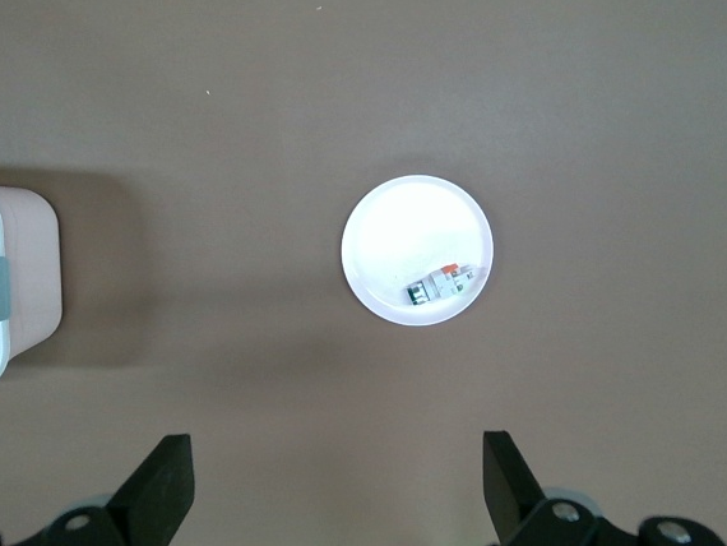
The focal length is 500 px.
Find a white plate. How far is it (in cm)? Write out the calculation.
Position in the image: (413, 227)
Endpoints: (342, 250), (492, 250)
Size in the image = 492 - 342 = 150 px
True size ≈ 18.4 cm
Distance from the camera = focal length * true size / size in the image = 500 * 18.4 / 150 = 61.3 cm
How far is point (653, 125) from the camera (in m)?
0.591
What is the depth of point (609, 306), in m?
0.622
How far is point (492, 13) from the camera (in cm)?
57.9
